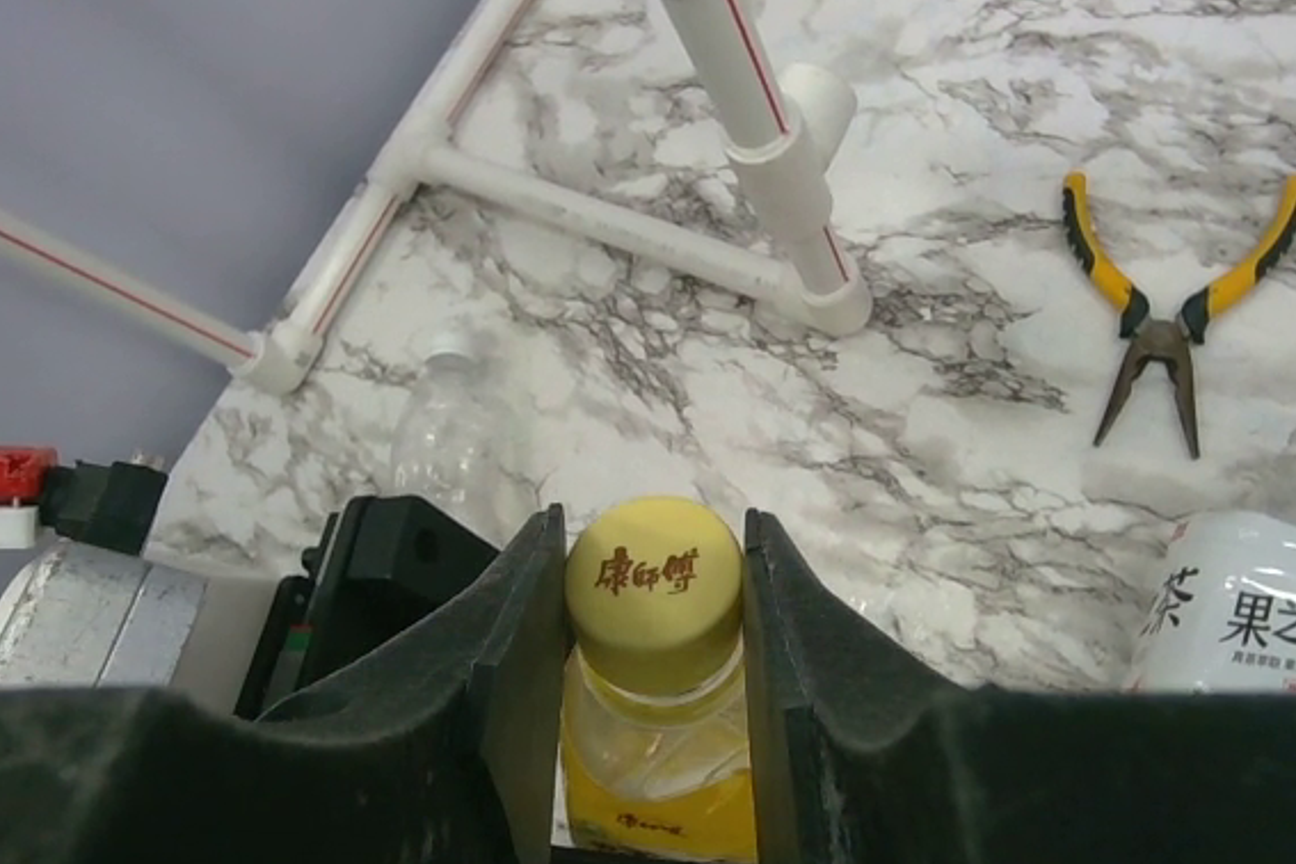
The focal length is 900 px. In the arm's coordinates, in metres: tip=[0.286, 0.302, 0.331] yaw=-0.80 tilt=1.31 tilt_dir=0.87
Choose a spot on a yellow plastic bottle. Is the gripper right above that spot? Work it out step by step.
Yellow plastic bottle: at (654, 721)
Going straight down, the gripper lands at: (664, 537)
Gap right in the image ≈ -0.012 m
Gap up in the image ≈ -0.027 m
Image right, in the arm's axes = (cos(yaw), sin(yaw)) = (cos(-0.80), sin(-0.80)) = (0.697, -0.717)
Image up, in the arm's axes = (-sin(yaw), cos(yaw)) = (0.717, 0.697)
Move = gap right * image right + gap up * image up = -0.012 * (0.697, -0.717) + (-0.027) * (0.717, 0.697) = (-0.028, -0.010) m
New position = tip + move = (0.286, 0.302) + (-0.028, -0.010) = (0.258, 0.292) m
Length of the move = sqrt((-0.028)^2 + (-0.010)^2) = 0.030 m
Lined up (within 0.02 m)? 0.030 >= 0.02, so no
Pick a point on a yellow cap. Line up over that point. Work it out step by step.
Yellow cap: at (654, 572)
Going straight down, the gripper lands at: (664, 537)
Gap right in the image ≈ 0.003 m
Gap up in the image ≈ -0.008 m
Image right, in the arm's axes = (cos(yaw), sin(yaw)) = (cos(-0.80), sin(-0.80)) = (0.697, -0.717)
Image up, in the arm's axes = (-sin(yaw), cos(yaw)) = (0.717, 0.697)
Move = gap right * image right + gap up * image up = 0.003 * (0.697, -0.717) + (-0.008) * (0.717, 0.697) = (-0.004, -0.008) m
New position = tip + move = (0.286, 0.302) + (-0.004, -0.008) = (0.282, 0.294) m
Length of the move = sqrt((-0.004)^2 + (-0.008)^2) = 0.009 m
Lined up to begin with (within 0.02 m)? 0.009 < 0.02, so yes
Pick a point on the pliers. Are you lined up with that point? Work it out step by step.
Pliers: at (1157, 339)
Going straight down, the gripper lands at: (664, 537)
Gap right in the image ≈ 0.123 m
Gap up in the image ≈ 0.166 m
Image right, in the arm's axes = (cos(yaw), sin(yaw)) = (cos(-0.80), sin(-0.80)) = (0.697, -0.717)
Image up, in the arm's axes = (-sin(yaw), cos(yaw)) = (0.717, 0.697)
Move = gap right * image right + gap up * image up = 0.123 * (0.697, -0.717) + 0.166 * (0.717, 0.697) = (0.205, 0.028) m
New position = tip + move = (0.286, 0.302) + (0.205, 0.028) = (0.491, 0.330) m
Length of the move = sqrt(0.205^2 + 0.028^2) = 0.207 m
Lined up (within 0.02 m)? 0.207 >= 0.02, so no
